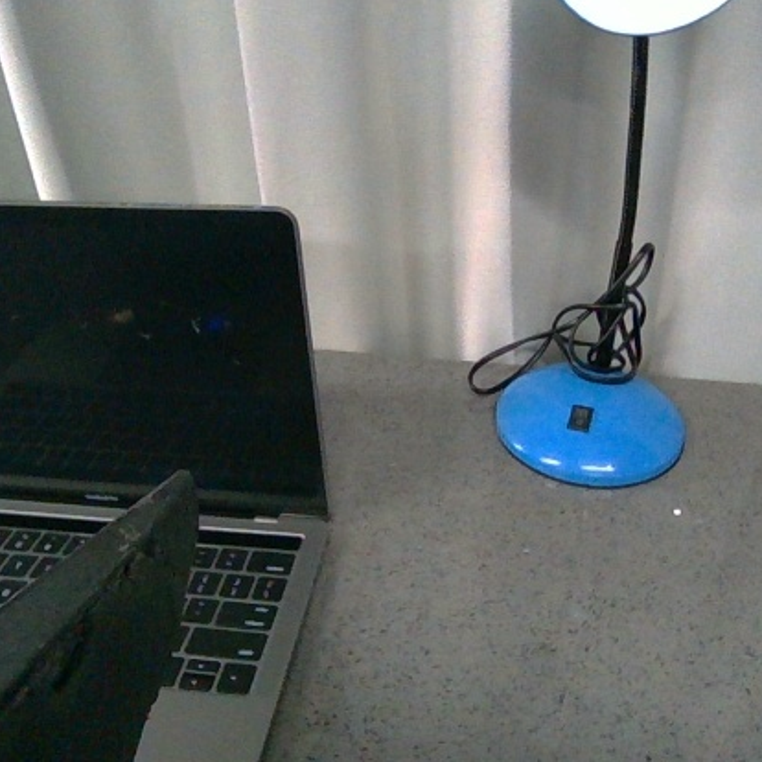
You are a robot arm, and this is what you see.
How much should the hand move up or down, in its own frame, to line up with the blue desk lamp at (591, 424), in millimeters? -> down: 246 millimetres
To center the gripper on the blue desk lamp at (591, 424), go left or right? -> right
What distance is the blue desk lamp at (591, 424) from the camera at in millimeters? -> 516 millimetres
